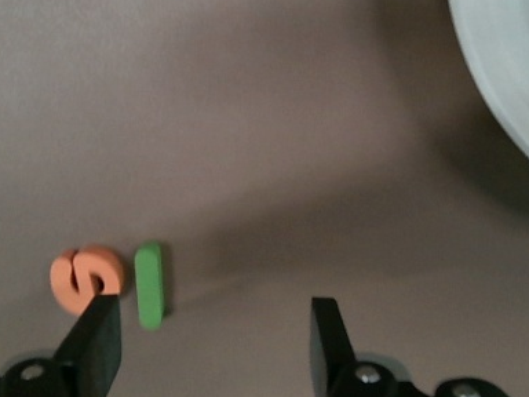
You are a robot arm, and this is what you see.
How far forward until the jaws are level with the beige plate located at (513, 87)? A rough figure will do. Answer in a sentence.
Along the gripper's pointing direction, the beige plate located at (513, 87) lies ahead of the fingertips by 1 cm.
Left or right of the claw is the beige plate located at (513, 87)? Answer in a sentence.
Compared with the jaws, the beige plate located at (513, 87) is off to the right.
